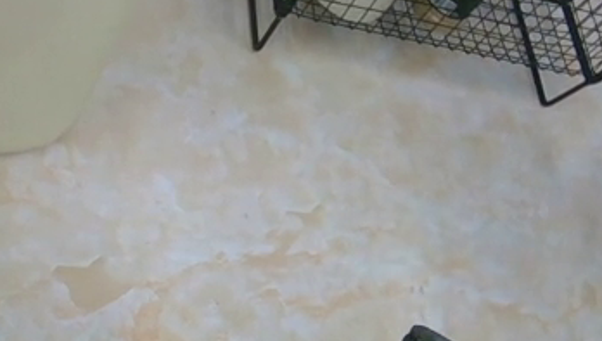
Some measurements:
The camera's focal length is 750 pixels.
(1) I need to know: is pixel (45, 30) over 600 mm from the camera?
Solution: Nope
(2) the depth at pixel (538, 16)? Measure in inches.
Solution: 26.7 in
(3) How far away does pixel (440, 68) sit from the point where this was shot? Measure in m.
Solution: 0.594 m
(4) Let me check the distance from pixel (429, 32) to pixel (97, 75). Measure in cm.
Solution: 28.8 cm
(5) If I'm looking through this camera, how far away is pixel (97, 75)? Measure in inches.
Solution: 14.5 in
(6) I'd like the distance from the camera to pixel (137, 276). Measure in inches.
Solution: 15.8 in
